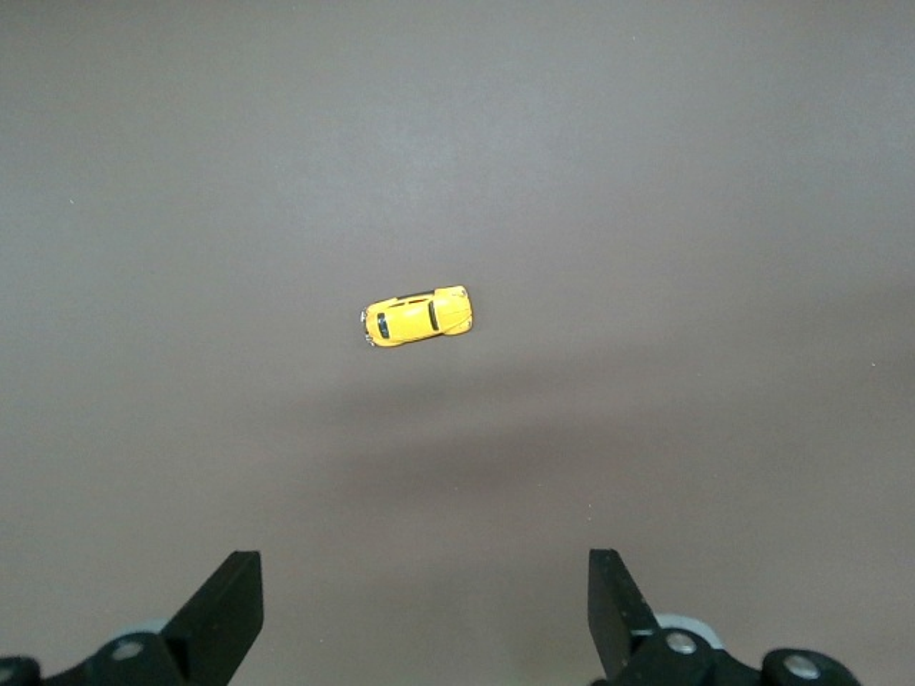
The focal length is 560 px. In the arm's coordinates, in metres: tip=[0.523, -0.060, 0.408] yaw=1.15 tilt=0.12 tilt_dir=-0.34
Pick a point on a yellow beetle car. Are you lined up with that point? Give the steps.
Yellow beetle car: at (415, 316)
Going straight down, the gripper lands at: (447, 331)
Offset right in the image ≈ -0.032 m
Offset up in the image ≈ 0.017 m
Image right, in the arm's axes = (cos(yaw), sin(yaw)) = (cos(1.15), sin(1.15)) = (0.408, 0.913)
Image up, in the arm's axes = (-sin(yaw), cos(yaw)) = (-0.913, 0.408)
Move = offset right * image right + offset up * image up = -0.032 * (0.408, 0.913) + 0.017 * (-0.913, 0.408) = (-0.029, -0.022) m
Goal = tip + move = (0.523, -0.060) + (-0.029, -0.022) = (0.494, -0.082) m
Distance to move = sqrt((-0.029)^2 + (-0.022)^2) = 0.036 m
Lined up (within 0.02 m)? 0.036 >= 0.02, so no
